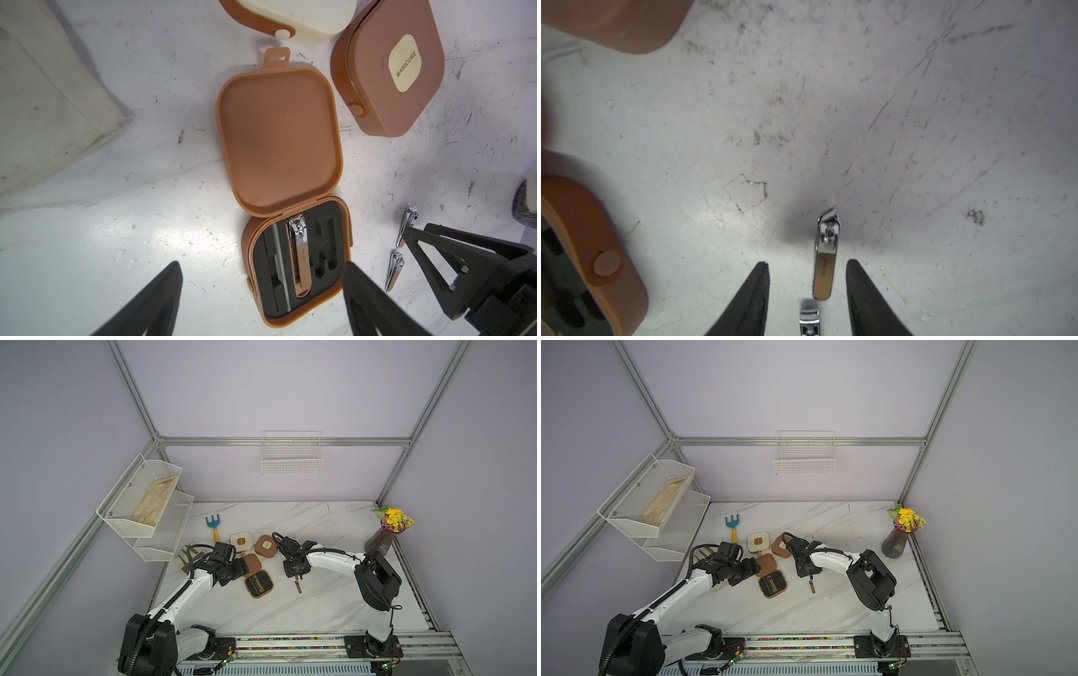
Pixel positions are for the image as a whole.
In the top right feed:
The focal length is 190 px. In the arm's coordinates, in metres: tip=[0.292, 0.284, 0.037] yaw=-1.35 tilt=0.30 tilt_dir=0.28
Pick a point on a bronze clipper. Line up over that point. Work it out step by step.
Bronze clipper: pixel (823, 261)
Spot straight below the gripper: (808, 246)
Gap right in the image ≈ 0.008 m
Gap up in the image ≈ -0.004 m
Image right, in the arm's axes = (cos(yaw), sin(yaw)) = (cos(-1.35), sin(-1.35)) = (0.219, -0.976)
Image up, in the arm's axes = (-sin(yaw), cos(yaw)) = (0.976, 0.219)
Move = gap right × image right + gap up × image up = 0.008 × (0.219, -0.976) + (-0.004) × (0.976, 0.219) = (-0.002, -0.009) m
New position = tip + move = (0.292, 0.284) + (-0.002, -0.009) = (0.290, 0.275) m
Distance to move = √((-0.002)² + (-0.009)²) = 0.009 m
Already lined up (within 0.02 m)? 0.009 < 0.02, so yes
